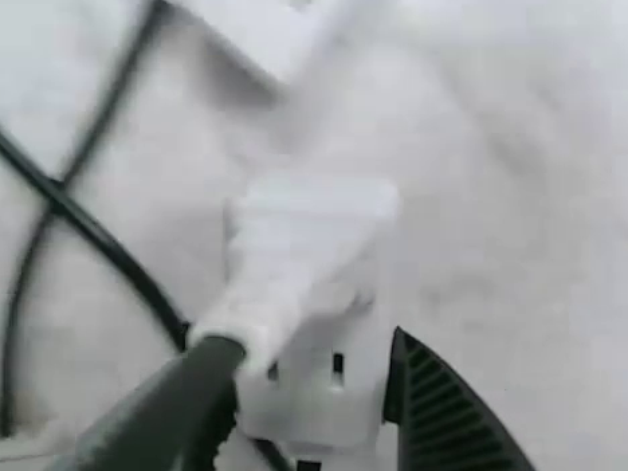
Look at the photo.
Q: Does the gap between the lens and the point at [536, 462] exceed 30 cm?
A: No
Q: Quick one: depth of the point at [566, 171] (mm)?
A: 154 mm.
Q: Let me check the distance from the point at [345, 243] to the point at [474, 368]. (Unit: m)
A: They're about 0.077 m apart.
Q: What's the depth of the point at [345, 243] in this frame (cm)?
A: That's 10.4 cm.
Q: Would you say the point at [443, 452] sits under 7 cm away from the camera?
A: No
